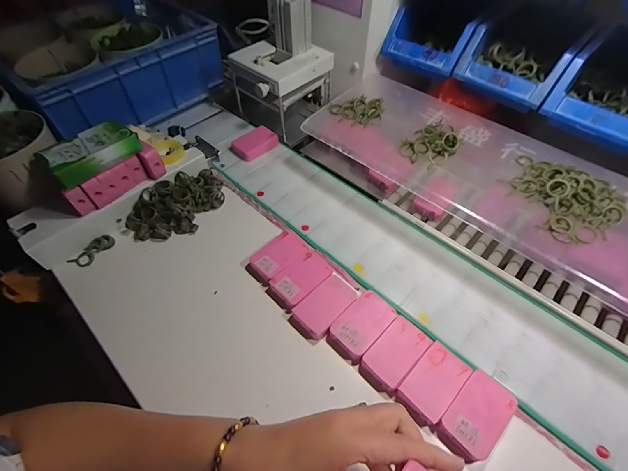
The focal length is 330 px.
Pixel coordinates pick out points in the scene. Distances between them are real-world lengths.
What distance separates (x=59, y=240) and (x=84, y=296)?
83mm

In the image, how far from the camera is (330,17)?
0.544 m

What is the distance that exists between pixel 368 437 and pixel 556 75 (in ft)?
1.504

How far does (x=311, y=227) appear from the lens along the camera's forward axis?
0.460m

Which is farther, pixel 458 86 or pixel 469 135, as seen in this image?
pixel 458 86

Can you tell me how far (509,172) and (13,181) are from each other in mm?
593

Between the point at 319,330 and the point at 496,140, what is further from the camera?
the point at 496,140

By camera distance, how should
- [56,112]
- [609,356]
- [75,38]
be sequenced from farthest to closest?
[75,38], [56,112], [609,356]

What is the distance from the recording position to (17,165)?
1.261ft

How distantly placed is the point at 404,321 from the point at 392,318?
0.014 meters

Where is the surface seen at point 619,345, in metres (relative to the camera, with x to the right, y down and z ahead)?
(0.336, 0.120, 0.360)

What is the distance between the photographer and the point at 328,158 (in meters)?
0.572

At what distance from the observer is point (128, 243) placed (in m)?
0.452

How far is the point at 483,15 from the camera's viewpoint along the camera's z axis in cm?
50.6

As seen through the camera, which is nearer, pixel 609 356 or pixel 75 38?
pixel 609 356

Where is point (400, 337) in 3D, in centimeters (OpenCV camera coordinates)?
(9.3, 11.0, 35.3)

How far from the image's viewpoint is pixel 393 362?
33.8 centimetres

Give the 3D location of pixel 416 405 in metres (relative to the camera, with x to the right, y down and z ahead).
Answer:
(0.099, 0.165, 0.317)

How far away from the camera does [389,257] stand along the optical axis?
425 millimetres

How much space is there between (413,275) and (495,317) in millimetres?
100

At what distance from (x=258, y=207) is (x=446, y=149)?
0.877 ft

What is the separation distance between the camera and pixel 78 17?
1.963 ft

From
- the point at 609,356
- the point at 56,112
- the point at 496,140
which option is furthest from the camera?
the point at 56,112
